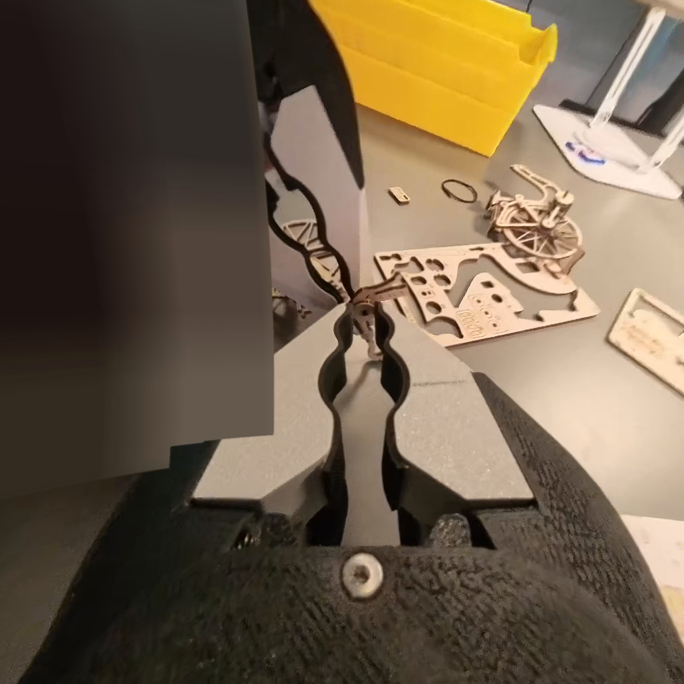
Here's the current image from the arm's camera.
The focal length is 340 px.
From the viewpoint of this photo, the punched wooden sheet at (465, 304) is 24.0 cm away.
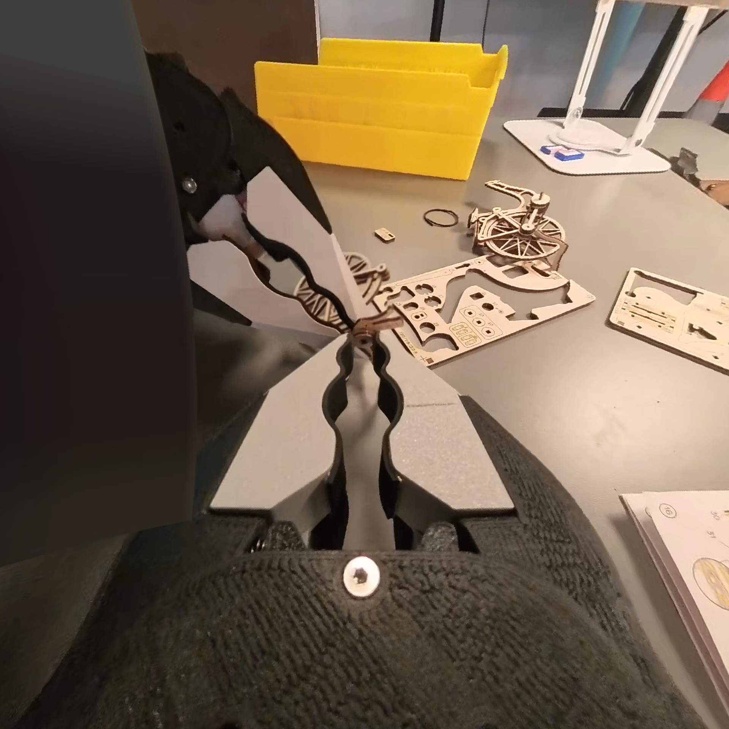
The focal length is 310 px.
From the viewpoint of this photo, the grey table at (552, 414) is 18.9 cm away.
